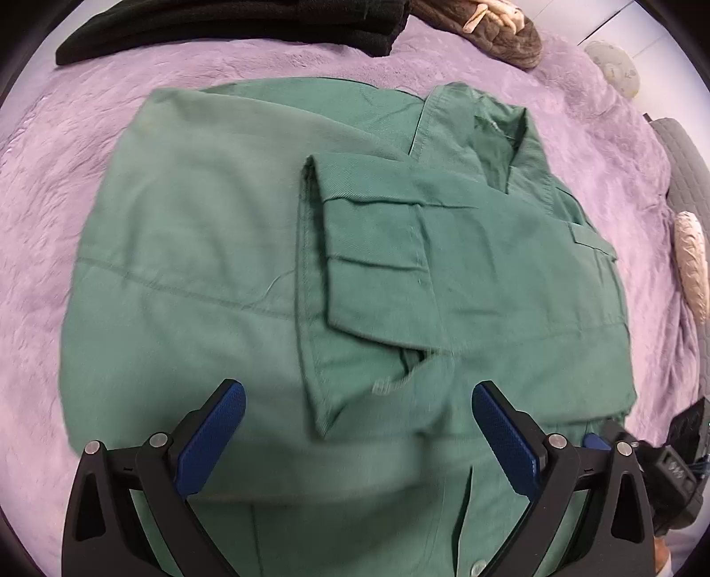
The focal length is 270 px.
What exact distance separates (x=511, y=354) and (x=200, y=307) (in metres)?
0.17

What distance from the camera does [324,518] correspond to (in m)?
0.10

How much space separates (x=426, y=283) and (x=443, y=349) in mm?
33

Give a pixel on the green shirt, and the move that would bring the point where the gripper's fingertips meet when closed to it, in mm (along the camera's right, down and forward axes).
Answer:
[199,249], offset (-65, -56, -32)

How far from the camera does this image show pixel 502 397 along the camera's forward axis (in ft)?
0.28

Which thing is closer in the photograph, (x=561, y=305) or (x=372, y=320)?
(x=372, y=320)

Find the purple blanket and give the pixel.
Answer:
[66, 146]

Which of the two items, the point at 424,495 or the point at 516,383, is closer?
the point at 424,495

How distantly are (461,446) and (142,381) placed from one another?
0.16 m

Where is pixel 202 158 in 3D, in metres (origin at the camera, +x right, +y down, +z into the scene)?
(-0.076, -0.070, 0.105)

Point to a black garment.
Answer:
(231, 22)

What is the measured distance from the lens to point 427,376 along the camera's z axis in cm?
12.0

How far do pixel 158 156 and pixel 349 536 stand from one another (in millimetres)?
215

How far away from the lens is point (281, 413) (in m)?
0.10

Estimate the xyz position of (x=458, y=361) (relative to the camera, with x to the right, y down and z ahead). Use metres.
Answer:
(0.054, 0.031, 0.134)

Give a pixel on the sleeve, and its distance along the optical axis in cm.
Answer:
(377, 266), 12.4 cm

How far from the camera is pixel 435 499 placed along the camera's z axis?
0.12 meters

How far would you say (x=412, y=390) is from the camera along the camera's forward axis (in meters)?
0.12

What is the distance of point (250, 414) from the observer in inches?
3.82

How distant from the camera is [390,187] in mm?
133

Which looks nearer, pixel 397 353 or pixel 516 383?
pixel 397 353
